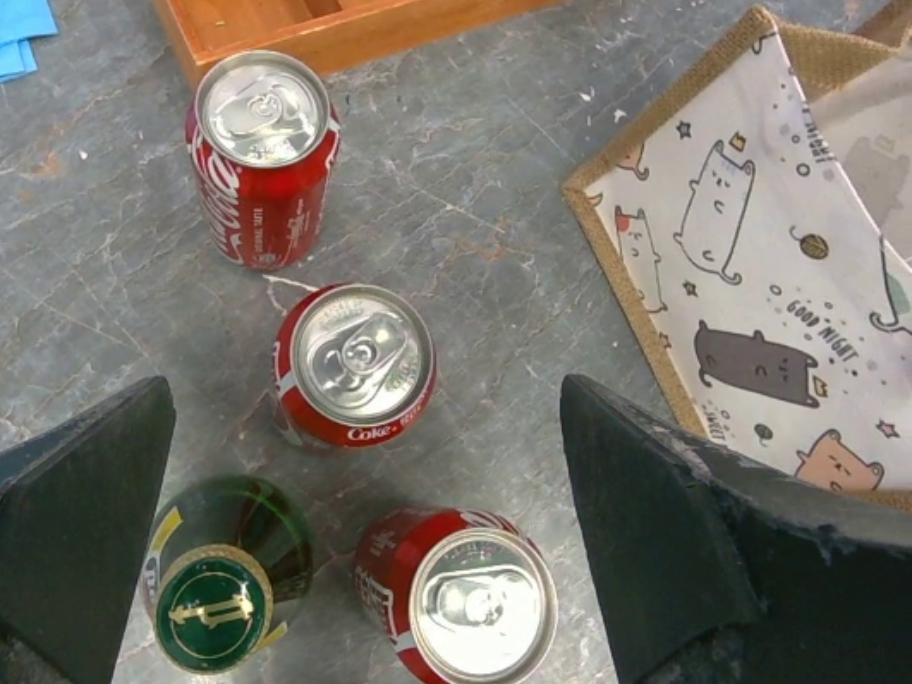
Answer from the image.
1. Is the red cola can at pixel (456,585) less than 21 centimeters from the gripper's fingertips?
yes
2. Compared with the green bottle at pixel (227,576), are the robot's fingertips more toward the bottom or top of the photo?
top
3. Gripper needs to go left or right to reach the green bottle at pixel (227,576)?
left
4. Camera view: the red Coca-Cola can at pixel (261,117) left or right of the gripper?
left
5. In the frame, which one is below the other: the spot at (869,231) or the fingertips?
the fingertips
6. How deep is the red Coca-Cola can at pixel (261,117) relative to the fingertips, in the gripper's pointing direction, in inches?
5.8 inches
